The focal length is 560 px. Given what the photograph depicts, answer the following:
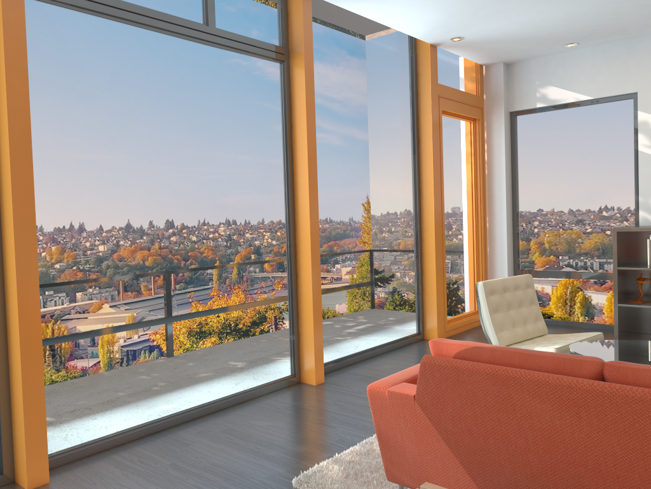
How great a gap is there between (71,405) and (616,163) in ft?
19.0

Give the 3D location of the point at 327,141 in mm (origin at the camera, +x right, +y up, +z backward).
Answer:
(20, 870, -4987)

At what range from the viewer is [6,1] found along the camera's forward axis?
2833 mm

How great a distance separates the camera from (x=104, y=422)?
342 cm

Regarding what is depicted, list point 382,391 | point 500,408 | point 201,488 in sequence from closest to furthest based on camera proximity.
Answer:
point 500,408 → point 382,391 → point 201,488

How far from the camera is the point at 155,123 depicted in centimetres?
369

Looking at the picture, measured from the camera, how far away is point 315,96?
15.9 feet

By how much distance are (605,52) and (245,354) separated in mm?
5030

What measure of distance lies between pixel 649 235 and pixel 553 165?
1.35 meters

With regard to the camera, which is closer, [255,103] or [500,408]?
[500,408]

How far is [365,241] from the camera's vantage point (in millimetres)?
5401

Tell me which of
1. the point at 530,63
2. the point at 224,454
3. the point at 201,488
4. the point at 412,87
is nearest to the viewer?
the point at 201,488

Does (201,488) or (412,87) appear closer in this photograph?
(201,488)

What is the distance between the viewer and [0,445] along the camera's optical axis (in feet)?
9.78

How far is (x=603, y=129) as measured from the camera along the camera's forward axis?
626 cm

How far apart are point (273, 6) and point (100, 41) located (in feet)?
5.19

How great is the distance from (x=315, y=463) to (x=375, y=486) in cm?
47

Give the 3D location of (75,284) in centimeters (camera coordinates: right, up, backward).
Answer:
(-146, -26, -329)

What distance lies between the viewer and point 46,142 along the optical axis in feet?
10.4

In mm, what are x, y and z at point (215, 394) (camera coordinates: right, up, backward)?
(-789, -1113, -4058)

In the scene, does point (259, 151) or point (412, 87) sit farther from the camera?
point (412, 87)

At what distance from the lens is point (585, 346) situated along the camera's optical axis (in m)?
3.67

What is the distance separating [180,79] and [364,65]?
7.06ft
